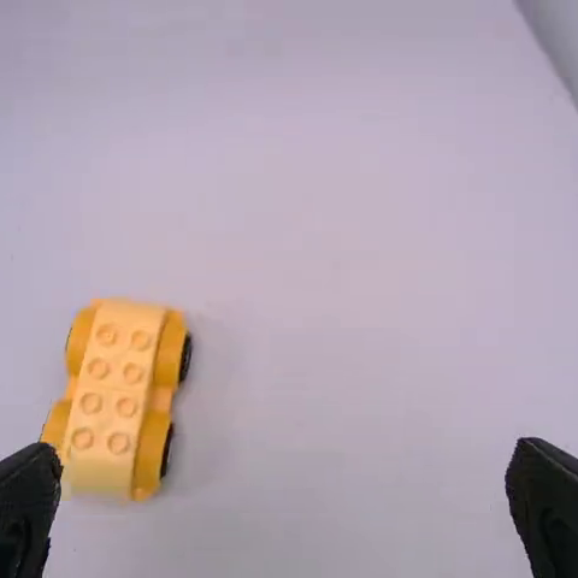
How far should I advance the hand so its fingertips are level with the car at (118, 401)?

10.1 centimeters.

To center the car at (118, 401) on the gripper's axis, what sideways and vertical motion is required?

Left 7.7 centimeters / down 6.4 centimeters.

